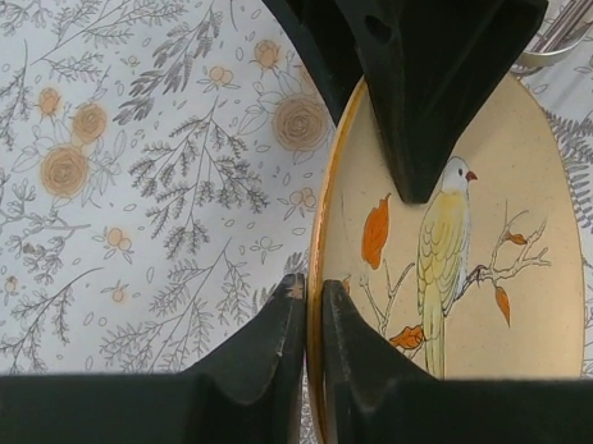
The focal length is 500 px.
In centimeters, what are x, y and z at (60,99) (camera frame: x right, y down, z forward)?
(-17.8, -9.3, 38.6)

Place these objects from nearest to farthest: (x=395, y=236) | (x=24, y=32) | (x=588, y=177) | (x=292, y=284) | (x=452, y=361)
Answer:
(x=292, y=284), (x=395, y=236), (x=452, y=361), (x=588, y=177), (x=24, y=32)

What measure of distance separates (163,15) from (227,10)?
0.05 m

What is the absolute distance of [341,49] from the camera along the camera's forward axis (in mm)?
167

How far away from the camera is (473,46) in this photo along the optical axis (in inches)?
6.19

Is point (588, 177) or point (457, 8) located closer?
point (457, 8)

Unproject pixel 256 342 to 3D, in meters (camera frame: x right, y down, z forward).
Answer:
(-0.007, 0.023, 0.094)

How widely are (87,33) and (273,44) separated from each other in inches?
5.74

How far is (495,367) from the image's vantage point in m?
0.22

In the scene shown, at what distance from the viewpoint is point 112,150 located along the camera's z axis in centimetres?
37.5

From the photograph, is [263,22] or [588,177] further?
[263,22]

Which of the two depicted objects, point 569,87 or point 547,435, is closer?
point 547,435

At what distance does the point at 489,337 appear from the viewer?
0.22 meters

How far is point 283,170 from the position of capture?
1.137ft

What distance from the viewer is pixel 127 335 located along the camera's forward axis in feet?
1.19

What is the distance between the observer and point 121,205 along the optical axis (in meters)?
0.37

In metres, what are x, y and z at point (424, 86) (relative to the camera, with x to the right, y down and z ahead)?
(0.041, -0.044, 0.161)

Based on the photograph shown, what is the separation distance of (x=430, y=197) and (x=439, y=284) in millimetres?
36

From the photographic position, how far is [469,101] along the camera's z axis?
0.17m

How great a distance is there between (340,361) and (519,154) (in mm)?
166

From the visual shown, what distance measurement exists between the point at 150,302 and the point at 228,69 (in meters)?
0.17

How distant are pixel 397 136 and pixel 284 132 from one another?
0.633 feet

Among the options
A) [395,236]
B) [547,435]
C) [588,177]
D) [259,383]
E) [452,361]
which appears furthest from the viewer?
[588,177]
